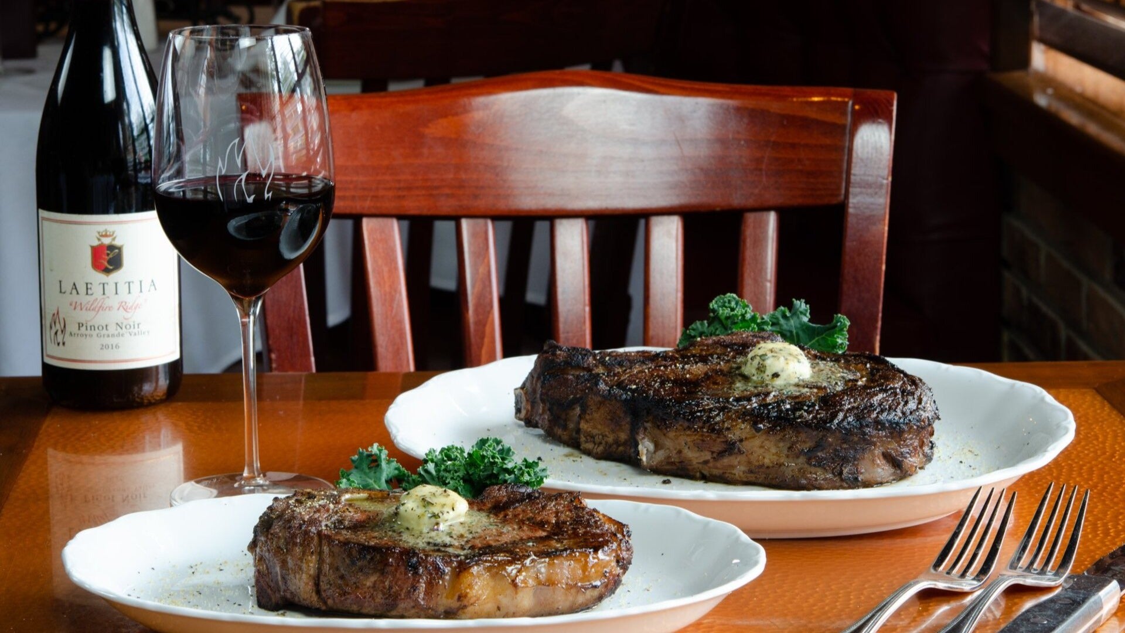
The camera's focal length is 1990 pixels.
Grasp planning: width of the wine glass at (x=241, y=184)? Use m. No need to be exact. 0.08 meters
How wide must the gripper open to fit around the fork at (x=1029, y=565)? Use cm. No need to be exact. 2 centimeters
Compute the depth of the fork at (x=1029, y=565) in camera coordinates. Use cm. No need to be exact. 85 centimeters
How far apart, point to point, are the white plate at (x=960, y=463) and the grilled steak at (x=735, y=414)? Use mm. 127 millimeters
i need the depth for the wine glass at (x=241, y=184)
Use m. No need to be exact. 0.91 meters
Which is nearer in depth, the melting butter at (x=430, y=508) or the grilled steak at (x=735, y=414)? the melting butter
